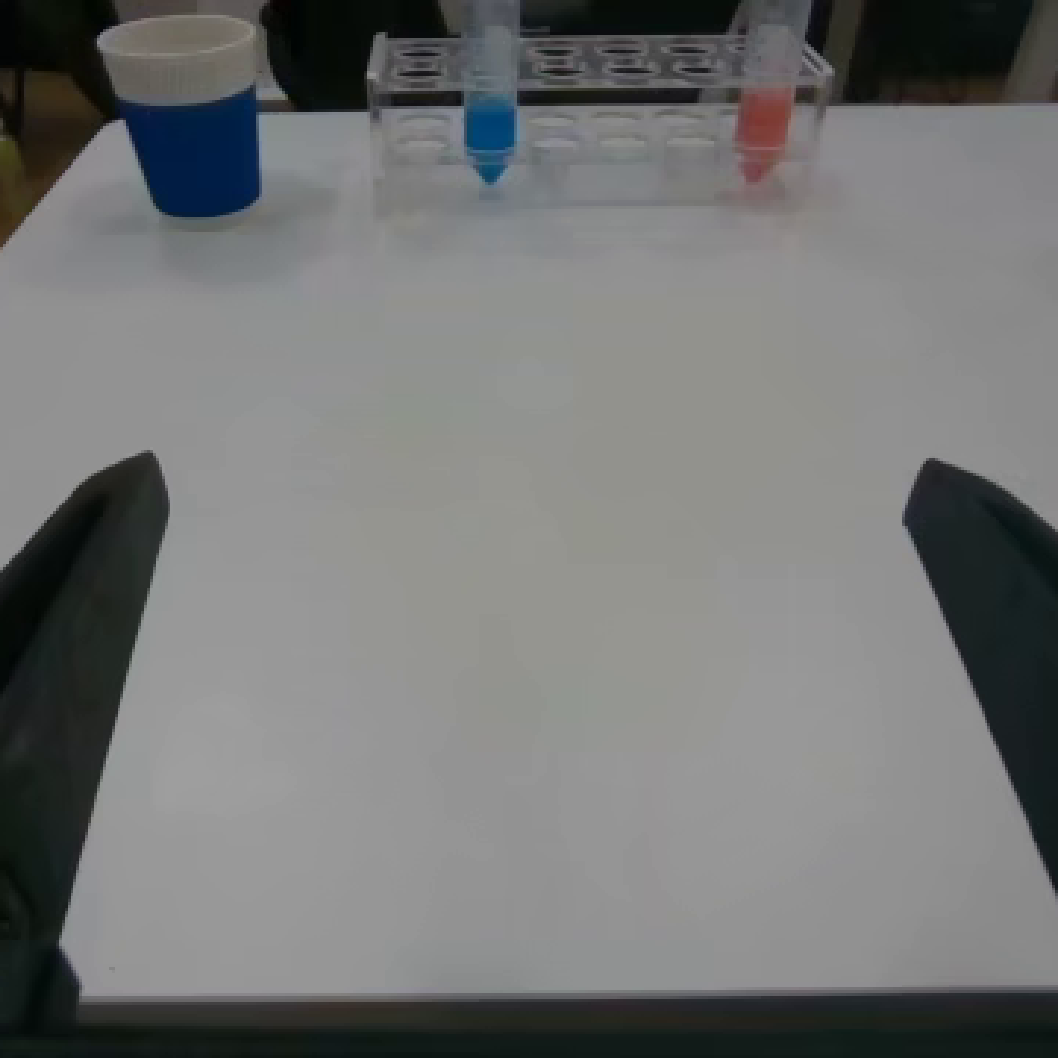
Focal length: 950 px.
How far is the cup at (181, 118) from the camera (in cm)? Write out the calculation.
True size ≈ 6.2 cm
Edge pixels: (127, 122), (253, 113)
Size in the image = √((253 − 127)² + (122 − 113)²) = 126 px
Depth = focal length × true size / size in the image = 950 × 6.2 / 126 = 46.7 cm
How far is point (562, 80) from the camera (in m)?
0.503
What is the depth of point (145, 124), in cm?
46.5
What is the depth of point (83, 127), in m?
2.673
